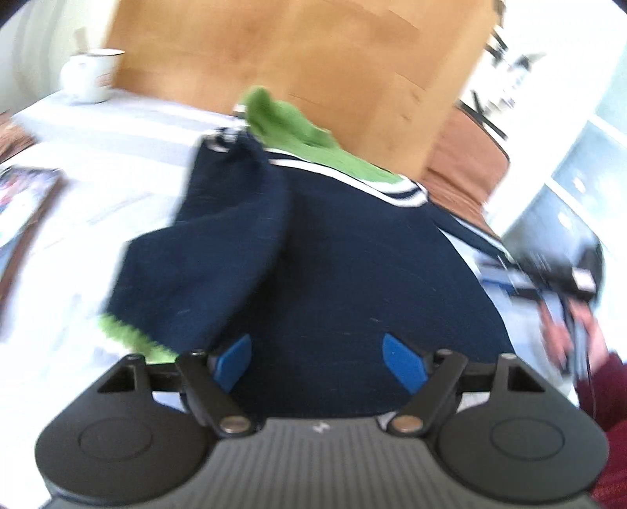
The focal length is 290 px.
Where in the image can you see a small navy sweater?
(353, 274)

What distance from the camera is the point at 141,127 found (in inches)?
11.63

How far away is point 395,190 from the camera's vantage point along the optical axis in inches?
17.51

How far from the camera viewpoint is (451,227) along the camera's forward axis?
47.8 centimetres

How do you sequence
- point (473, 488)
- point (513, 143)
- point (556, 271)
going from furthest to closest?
point (513, 143), point (556, 271), point (473, 488)

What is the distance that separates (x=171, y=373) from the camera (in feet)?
0.277

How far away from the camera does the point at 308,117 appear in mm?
537

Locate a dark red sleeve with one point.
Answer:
[600,392]

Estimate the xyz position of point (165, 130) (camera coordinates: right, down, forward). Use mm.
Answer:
(-195, -175, 314)

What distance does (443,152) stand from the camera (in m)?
0.627

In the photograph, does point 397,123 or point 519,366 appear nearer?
point 519,366

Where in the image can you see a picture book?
(24, 196)

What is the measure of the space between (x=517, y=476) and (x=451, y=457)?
1.5 cm

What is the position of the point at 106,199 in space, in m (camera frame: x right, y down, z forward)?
(-0.170, -0.054, 0.190)

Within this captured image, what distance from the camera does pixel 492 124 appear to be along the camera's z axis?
0.610 metres

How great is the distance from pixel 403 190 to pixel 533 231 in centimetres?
52.8

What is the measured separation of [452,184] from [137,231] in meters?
0.730

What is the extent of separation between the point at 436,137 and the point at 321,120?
0.276 m

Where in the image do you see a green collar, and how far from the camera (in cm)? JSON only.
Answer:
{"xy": [298, 129], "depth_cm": 45.3}

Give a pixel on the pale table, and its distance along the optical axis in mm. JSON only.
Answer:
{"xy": [118, 165], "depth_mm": 225}

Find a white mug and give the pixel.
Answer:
(90, 76)

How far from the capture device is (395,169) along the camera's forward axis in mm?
645

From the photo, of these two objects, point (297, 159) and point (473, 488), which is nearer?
point (473, 488)
